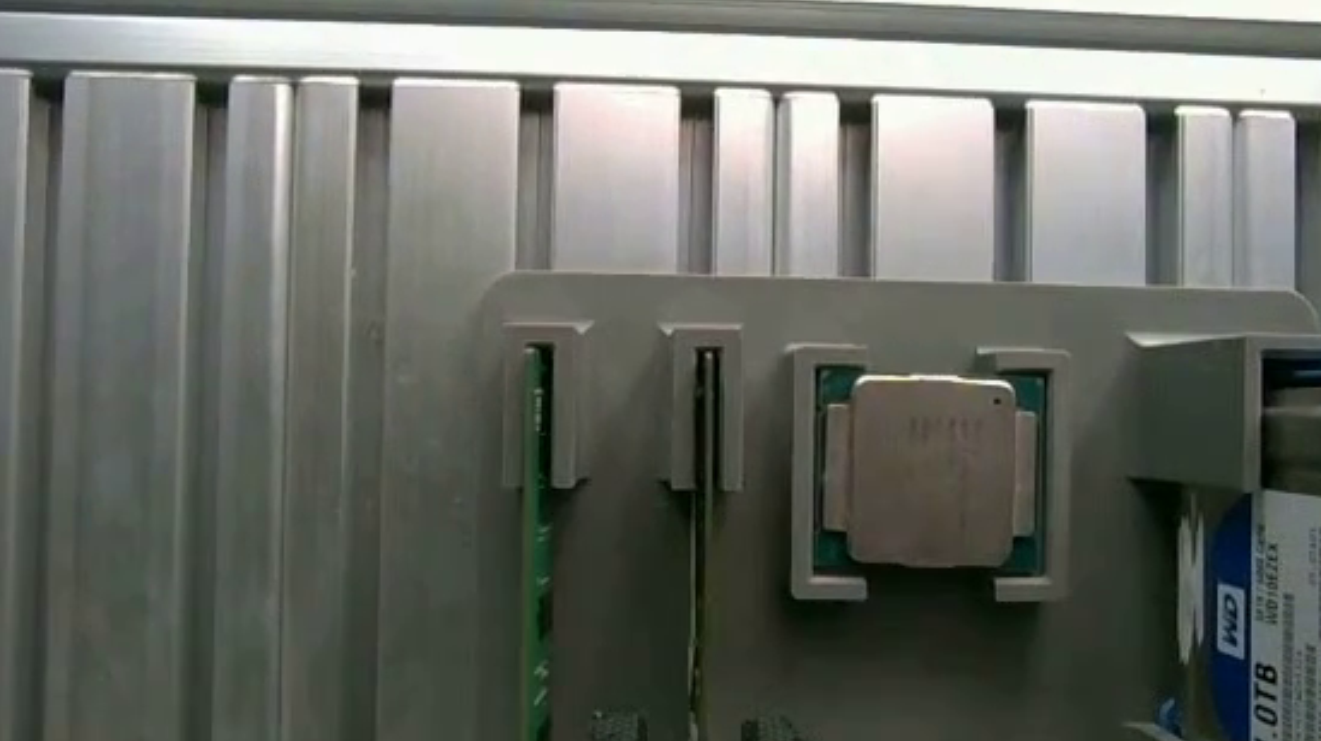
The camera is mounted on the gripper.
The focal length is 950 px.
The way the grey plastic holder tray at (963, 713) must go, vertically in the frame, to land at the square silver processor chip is up.
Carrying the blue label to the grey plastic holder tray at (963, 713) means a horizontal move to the left in the frame.
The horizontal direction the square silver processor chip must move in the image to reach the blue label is right.
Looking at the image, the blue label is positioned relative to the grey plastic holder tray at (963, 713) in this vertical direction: up.
